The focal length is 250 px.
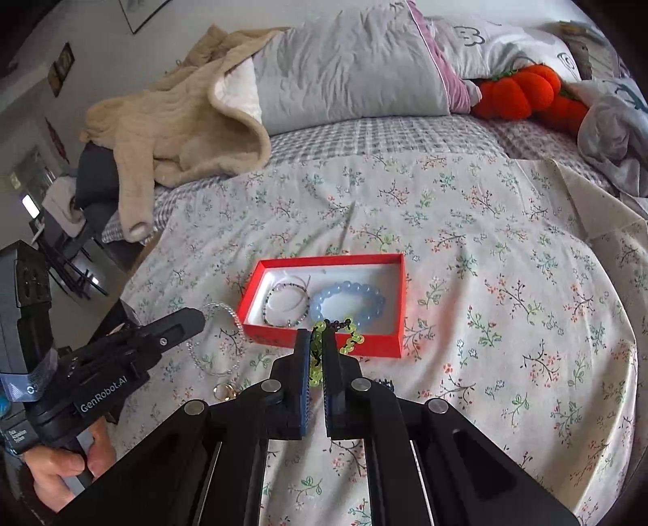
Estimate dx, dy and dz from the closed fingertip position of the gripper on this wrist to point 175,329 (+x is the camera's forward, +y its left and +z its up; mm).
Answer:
(17, 97, -2)

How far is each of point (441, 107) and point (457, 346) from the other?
63.4 centimetres

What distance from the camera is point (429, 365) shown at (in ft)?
0.708

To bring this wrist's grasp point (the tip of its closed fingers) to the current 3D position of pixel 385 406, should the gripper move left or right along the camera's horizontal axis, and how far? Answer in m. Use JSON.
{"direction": "right", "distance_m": 0.020}

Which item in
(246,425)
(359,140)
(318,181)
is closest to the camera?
(246,425)

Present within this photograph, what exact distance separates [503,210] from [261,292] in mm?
406

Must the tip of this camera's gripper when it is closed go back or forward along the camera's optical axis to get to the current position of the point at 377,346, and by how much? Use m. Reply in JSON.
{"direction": "forward", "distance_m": 0.091}

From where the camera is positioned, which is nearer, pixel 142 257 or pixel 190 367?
pixel 190 367

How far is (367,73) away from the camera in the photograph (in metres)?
0.503

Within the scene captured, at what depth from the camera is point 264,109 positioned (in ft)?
2.178

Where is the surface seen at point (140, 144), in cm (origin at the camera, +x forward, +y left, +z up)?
(75.3, 75.2, 54.9)

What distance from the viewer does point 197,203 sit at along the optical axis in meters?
0.618

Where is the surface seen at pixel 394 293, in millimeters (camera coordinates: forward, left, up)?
(235, -76, -20)

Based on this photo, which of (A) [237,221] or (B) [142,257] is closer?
(A) [237,221]

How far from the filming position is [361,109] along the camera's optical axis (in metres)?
0.598

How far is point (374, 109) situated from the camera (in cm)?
58.8

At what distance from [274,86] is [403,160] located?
54.3cm

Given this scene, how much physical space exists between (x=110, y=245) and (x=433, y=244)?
1.499m

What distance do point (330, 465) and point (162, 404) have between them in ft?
0.819

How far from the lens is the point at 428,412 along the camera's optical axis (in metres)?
0.062

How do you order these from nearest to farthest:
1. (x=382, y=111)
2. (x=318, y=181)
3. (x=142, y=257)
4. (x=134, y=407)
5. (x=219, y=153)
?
1. (x=134, y=407)
2. (x=318, y=181)
3. (x=382, y=111)
4. (x=142, y=257)
5. (x=219, y=153)

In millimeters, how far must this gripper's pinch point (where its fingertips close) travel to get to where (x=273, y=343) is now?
171

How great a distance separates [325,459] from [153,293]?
45.6 cm

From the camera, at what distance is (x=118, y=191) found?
0.926 metres

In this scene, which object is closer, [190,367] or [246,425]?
[246,425]

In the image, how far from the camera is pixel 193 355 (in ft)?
1.025

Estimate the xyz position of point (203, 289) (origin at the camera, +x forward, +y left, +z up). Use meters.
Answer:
(0.395, 0.194, -0.028)
